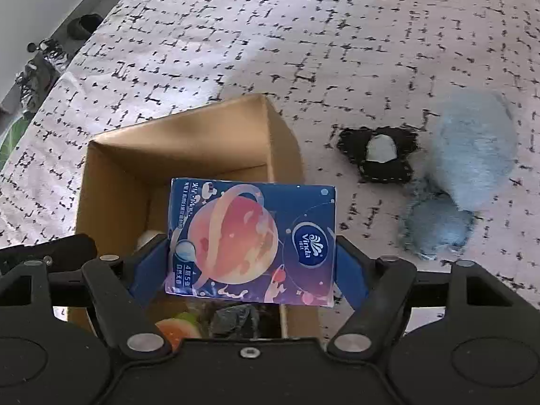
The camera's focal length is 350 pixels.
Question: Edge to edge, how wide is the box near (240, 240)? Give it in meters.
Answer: 0.060 meters.

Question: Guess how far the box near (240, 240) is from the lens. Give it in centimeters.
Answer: 12.3 centimeters.

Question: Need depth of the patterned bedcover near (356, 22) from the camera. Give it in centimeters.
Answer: 37.5 centimeters.

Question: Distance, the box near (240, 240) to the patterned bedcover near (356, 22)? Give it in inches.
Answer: 13.3 inches.

